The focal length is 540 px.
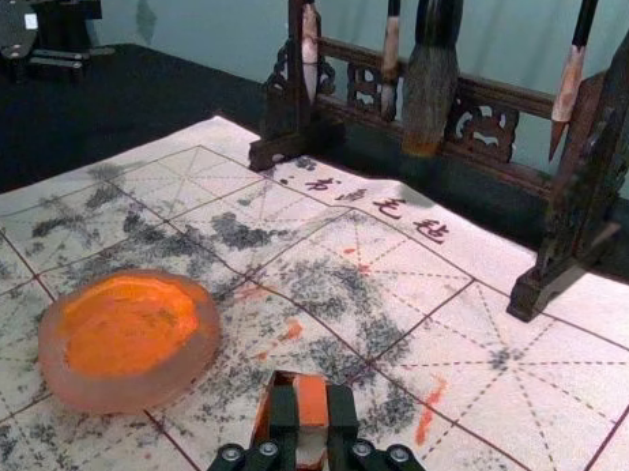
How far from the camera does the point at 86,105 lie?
61.5cm

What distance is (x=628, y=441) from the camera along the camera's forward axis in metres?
0.236

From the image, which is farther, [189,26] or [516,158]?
[189,26]

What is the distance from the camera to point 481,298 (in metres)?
0.315

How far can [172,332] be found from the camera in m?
0.276

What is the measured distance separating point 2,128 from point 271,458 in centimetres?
56.2

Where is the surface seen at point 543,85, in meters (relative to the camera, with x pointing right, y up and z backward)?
(0.178, 0.117, -0.424)

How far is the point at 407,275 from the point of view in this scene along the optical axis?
330mm

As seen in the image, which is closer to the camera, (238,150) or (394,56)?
(394,56)

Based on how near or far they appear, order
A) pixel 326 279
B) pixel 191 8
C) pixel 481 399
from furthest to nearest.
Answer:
pixel 191 8 → pixel 326 279 → pixel 481 399

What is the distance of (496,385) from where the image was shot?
0.859 feet

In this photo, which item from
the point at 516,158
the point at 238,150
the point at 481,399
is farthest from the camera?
the point at 238,150

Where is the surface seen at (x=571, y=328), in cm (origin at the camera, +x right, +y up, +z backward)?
(13.7, -5.0, -29.3)

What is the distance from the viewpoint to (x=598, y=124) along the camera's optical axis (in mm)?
271

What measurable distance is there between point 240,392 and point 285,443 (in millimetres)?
122

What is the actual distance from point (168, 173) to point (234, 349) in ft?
0.750

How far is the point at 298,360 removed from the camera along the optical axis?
273 mm

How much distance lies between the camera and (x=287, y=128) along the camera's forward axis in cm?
46.2

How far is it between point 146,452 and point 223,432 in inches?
1.38

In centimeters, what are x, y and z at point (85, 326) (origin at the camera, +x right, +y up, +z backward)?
(-12.3, -4.9, -28.2)

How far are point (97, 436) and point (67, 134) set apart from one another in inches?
15.55

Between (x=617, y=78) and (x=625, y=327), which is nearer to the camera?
(x=617, y=78)

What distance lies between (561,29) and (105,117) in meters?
0.451
